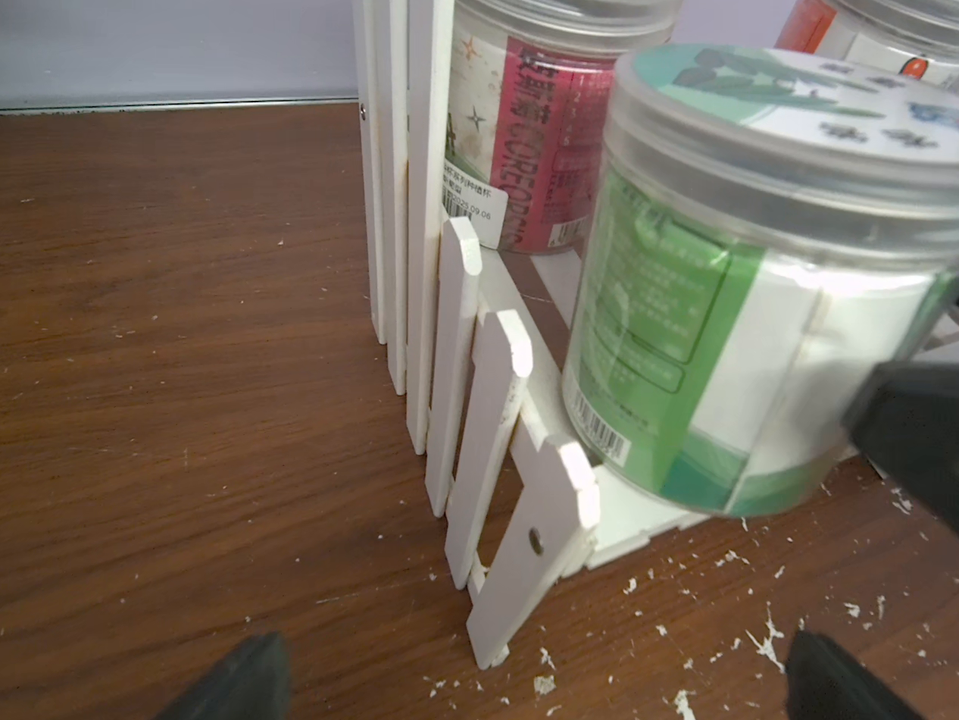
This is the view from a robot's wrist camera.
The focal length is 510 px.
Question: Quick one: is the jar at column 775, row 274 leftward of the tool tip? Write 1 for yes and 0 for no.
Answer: 0

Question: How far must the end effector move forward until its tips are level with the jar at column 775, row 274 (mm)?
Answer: 22

